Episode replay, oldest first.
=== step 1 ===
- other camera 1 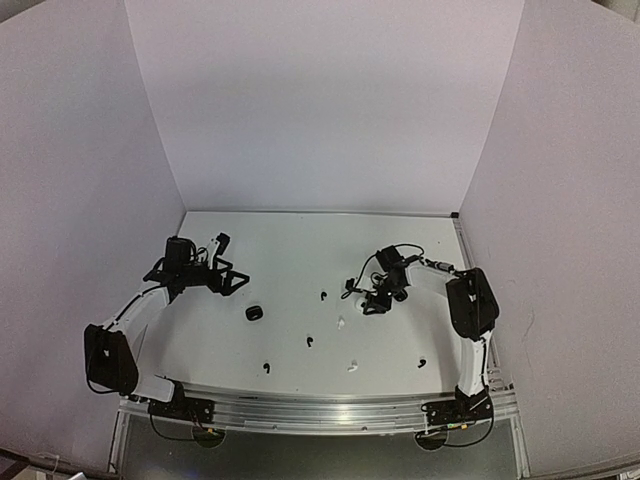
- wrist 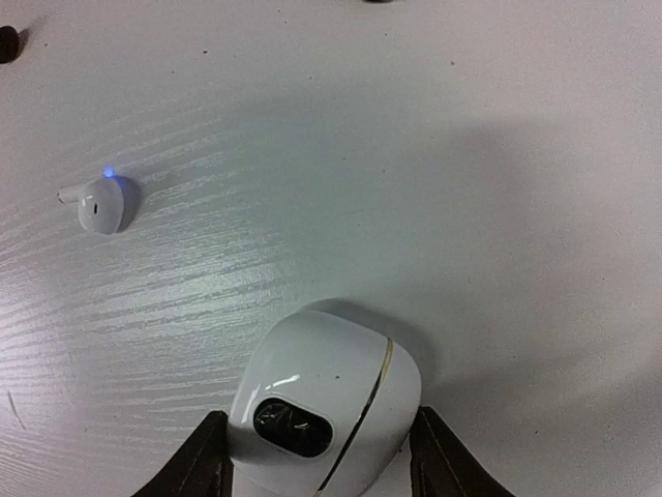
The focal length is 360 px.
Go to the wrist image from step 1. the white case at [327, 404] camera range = 77 mm
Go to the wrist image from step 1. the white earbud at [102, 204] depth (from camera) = 93 mm
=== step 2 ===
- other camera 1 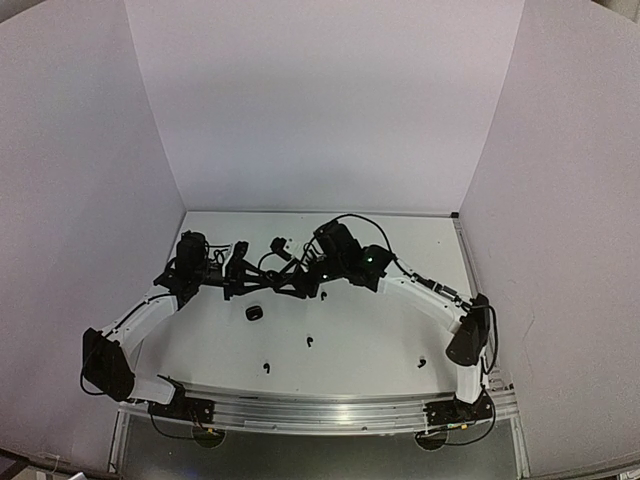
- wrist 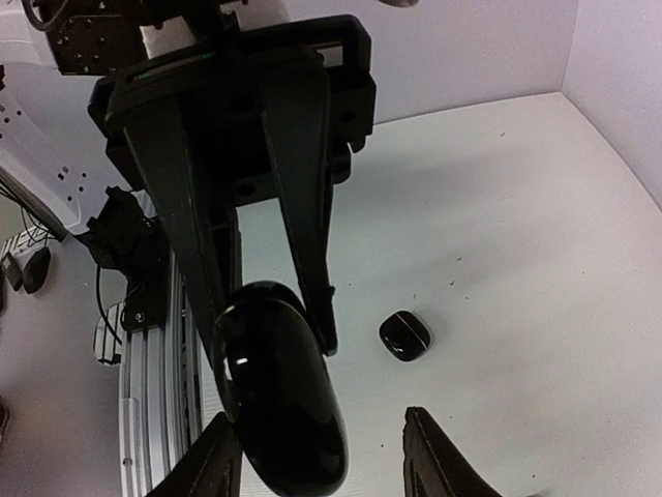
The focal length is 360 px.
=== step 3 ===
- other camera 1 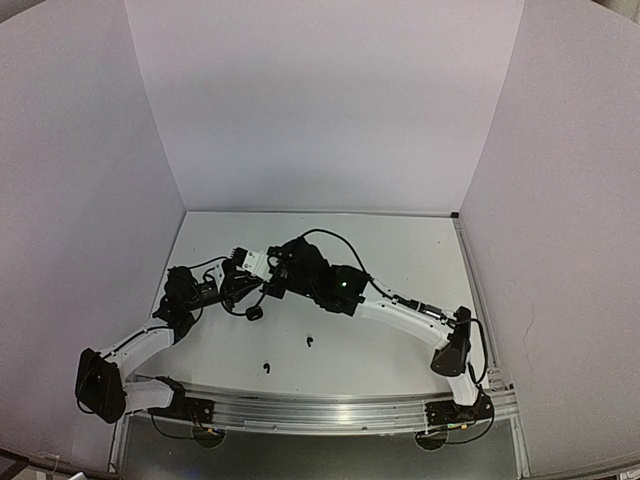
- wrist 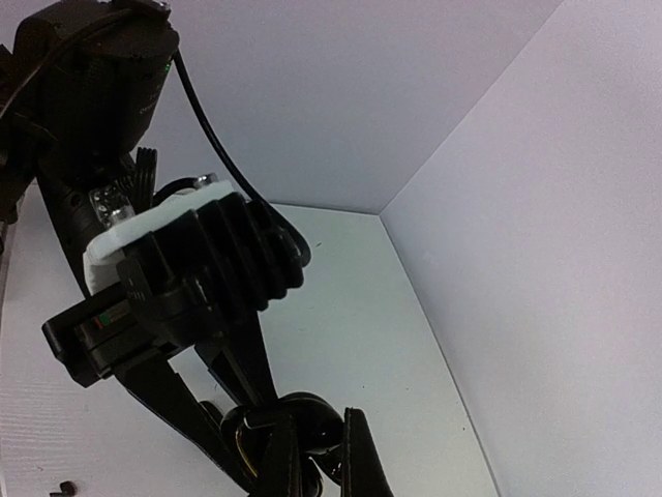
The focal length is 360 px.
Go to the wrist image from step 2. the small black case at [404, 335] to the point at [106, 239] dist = 360 mm
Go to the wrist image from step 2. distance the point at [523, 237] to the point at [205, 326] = 437 mm
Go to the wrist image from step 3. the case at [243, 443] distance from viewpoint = 125 mm
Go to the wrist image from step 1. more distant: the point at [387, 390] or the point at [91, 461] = the point at [91, 461]
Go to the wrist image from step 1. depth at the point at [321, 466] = 77 mm
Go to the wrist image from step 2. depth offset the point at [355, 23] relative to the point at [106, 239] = -264 mm
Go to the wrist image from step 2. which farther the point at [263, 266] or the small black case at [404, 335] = the point at [263, 266]
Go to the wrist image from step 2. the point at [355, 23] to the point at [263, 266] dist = 389 mm
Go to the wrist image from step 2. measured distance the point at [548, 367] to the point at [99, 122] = 429 mm
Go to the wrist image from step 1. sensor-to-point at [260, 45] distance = 100 mm
